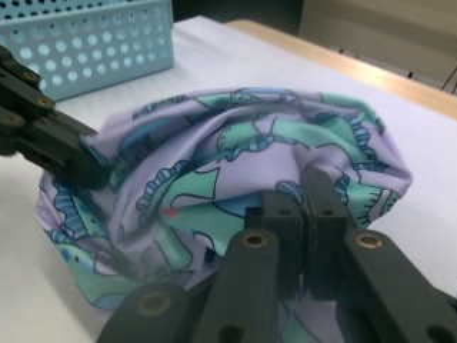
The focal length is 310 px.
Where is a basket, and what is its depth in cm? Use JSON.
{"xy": [93, 43], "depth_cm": 31.7}
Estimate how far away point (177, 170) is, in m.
0.108
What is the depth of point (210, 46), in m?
0.452
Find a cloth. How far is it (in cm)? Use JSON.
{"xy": [204, 147], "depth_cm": 11.6}
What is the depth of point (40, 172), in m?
0.247
